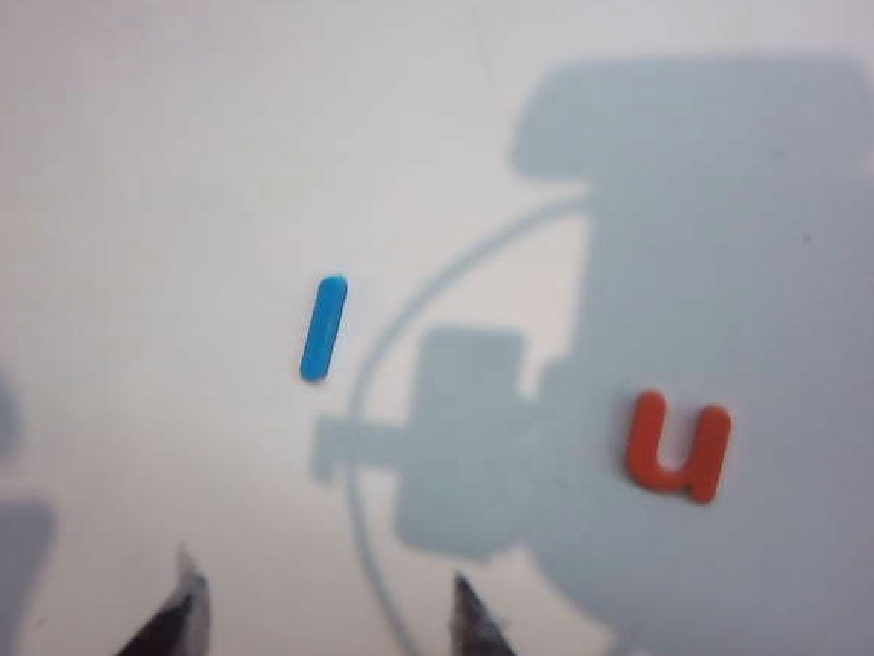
Prompt: In image terms, is the bar left of the end effector?
A: Yes
B: No
Response: A

Prompt: How far past the fingertips, in the pointing direction, is the bar?
A: 1.8 centimeters
B: 3.3 centimeters
C: 6.1 centimeters
D: 11.4 centimeters
Response: D

